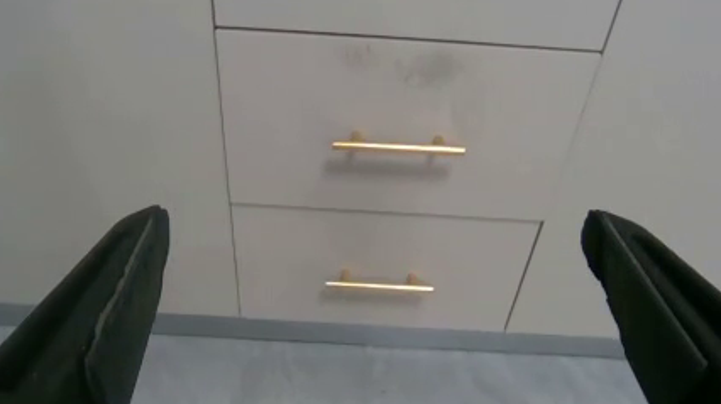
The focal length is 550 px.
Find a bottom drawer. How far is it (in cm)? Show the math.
Position in the image: (383, 249)
Edge pixels: (240, 260), (522, 277)
Span in pixels = sqrt((522 - 240)^2 + (277 - 260)^2) = 283 px
Physical span: about 40.5 cm
Distance = focal length * physical span / span in pixels = 550 * 40.5 / 283 = 78.7 cm
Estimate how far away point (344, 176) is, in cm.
68.4
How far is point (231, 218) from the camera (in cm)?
73.1
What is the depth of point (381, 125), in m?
0.638
